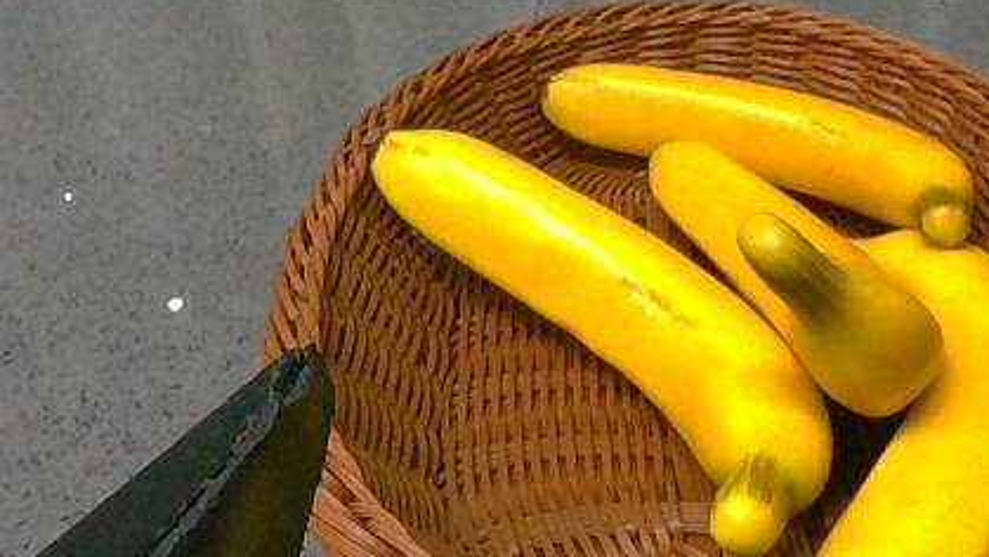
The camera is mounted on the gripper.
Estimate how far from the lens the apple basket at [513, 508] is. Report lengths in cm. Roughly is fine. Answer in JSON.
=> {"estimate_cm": 26}
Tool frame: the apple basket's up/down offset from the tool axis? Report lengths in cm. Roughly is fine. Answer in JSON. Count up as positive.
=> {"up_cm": -15}
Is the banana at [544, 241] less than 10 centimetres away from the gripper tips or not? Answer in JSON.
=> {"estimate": false}
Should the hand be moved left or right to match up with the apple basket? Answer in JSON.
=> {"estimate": "left"}
